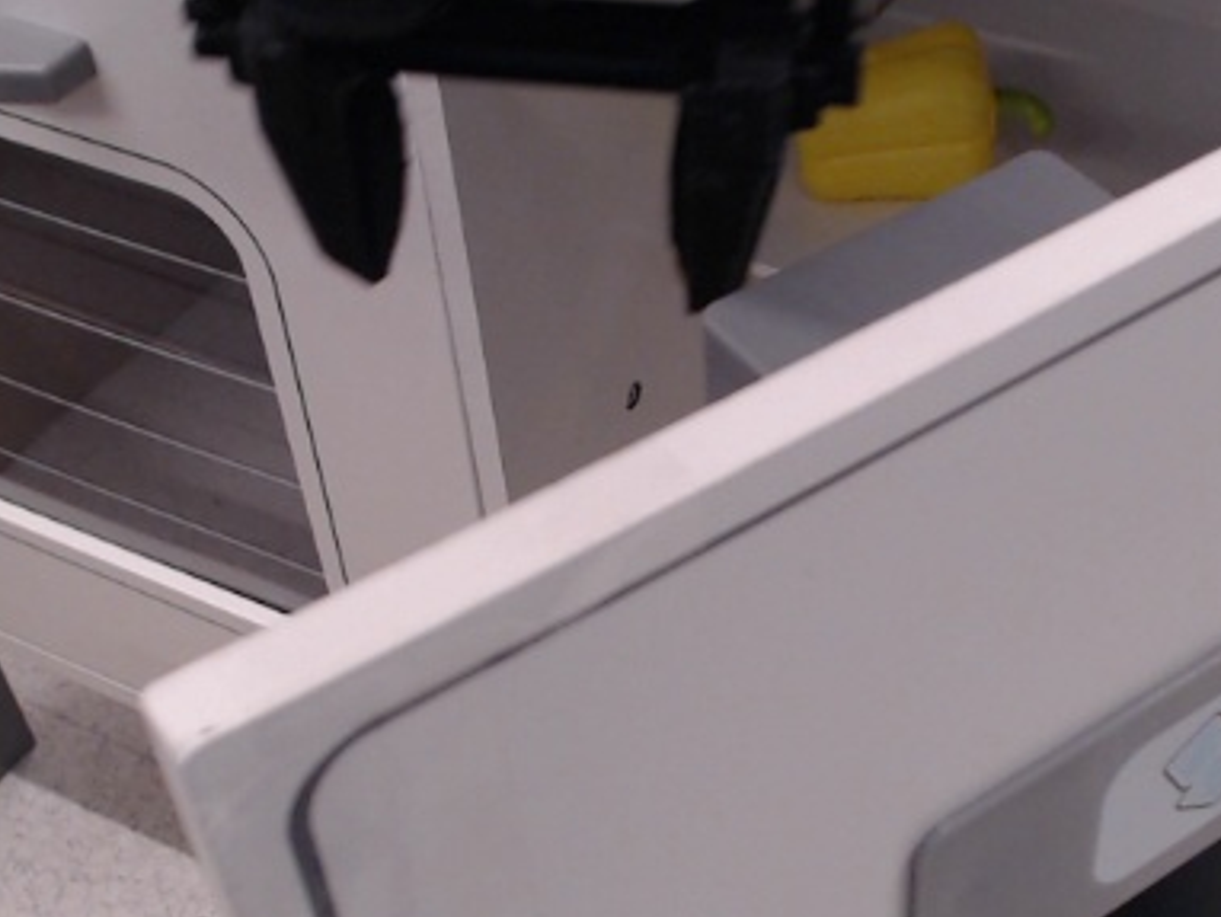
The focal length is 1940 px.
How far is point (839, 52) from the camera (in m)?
0.29
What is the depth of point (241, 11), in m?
0.29
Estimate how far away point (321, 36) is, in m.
0.28
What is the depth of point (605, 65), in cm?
29.1
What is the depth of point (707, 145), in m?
0.29
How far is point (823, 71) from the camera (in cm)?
28.9
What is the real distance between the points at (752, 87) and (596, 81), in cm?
2.7
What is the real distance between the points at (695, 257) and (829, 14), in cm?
4.6
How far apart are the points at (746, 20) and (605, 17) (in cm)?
2.3
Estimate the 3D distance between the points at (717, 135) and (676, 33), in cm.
1.6
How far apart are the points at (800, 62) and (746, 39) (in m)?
0.01
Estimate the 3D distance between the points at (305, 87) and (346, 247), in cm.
3.4
